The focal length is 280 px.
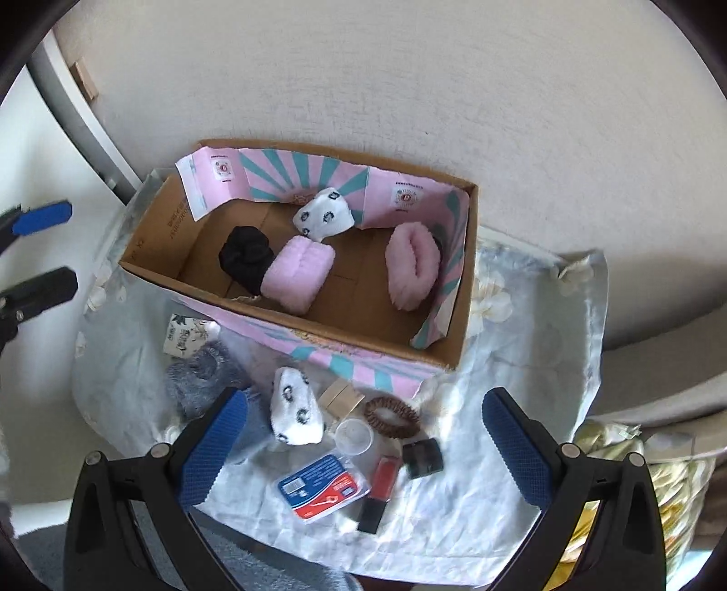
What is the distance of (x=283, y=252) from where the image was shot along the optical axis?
0.849ft

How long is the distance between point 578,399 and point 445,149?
0.269 m

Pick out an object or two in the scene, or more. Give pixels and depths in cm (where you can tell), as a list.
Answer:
- red stick [386,473]: 21.4 cm
- beige block [341,398]: 22.5 cm
- blue-red packet [323,487]: 20.2 cm
- small black box [423,457]: 20.7 cm
- wall [364,68]: 14.8 cm
- clear cup [355,437]

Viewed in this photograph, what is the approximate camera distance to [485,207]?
24.4cm

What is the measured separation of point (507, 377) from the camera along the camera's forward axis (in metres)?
0.257

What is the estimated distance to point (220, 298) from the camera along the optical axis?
0.597 feet

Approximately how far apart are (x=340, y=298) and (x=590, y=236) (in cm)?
27.5

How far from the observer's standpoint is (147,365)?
261 mm

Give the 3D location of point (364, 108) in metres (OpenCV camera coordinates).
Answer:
(0.001, -0.158, 0.183)

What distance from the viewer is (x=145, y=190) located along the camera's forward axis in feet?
1.044

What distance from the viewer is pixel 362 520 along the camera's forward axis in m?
0.196

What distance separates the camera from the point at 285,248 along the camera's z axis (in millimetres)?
260

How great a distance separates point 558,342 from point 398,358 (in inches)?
8.58

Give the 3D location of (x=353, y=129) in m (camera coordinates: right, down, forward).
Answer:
(-0.009, -0.152, 0.206)

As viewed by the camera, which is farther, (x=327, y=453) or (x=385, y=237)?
(x=385, y=237)

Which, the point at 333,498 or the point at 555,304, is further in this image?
the point at 555,304

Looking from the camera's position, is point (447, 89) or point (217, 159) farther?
point (217, 159)

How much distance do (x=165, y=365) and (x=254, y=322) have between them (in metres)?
0.176
